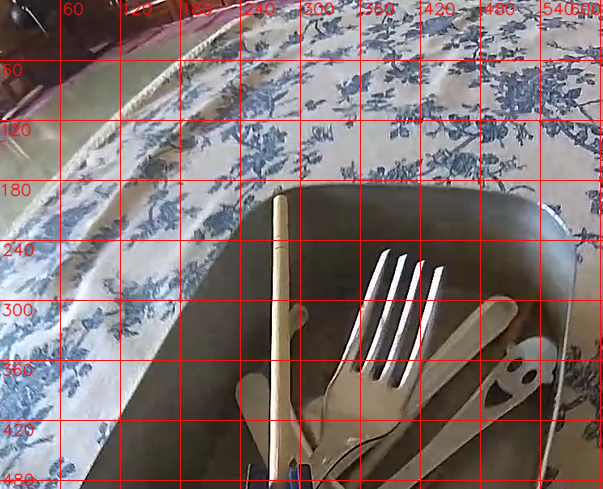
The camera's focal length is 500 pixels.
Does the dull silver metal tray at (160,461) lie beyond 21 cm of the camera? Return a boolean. false
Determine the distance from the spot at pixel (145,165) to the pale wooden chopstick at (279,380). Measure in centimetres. 29.5 cm
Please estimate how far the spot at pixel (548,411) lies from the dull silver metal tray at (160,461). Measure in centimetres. 13.6 cm
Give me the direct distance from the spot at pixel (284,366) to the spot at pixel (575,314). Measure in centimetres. 12.3 cm
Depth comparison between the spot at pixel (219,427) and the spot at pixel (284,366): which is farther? the spot at pixel (219,427)
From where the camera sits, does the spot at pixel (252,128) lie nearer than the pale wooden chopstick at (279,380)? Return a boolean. false
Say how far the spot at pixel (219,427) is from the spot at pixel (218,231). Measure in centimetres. 13.7 cm
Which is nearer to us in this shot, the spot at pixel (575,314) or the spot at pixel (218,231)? the spot at pixel (575,314)
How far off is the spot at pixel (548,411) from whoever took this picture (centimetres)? 15.1 cm
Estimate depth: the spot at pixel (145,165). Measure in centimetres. 38.4 cm
